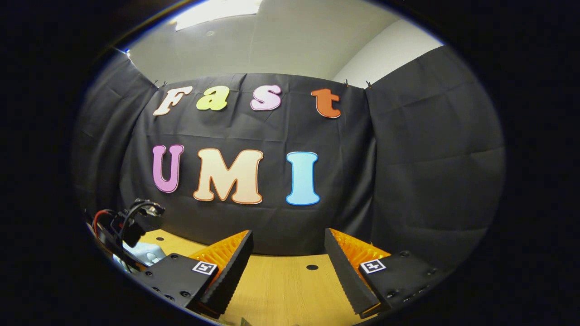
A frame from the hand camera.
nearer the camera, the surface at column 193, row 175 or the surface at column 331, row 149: The surface at column 193, row 175
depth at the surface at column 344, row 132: 80.6 cm
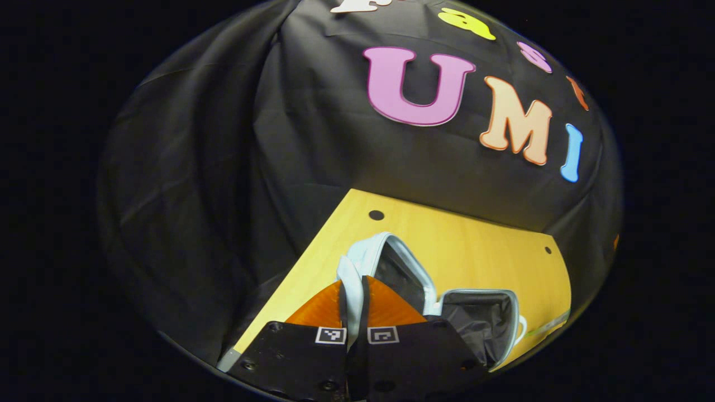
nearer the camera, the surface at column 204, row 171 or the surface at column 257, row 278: The surface at column 204, row 171
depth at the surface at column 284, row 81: 45.7 cm
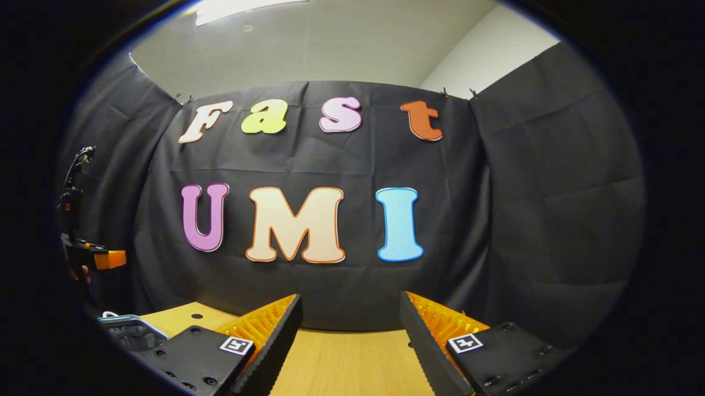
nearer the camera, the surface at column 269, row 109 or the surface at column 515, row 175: The surface at column 515, row 175
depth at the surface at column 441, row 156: 79.4 cm
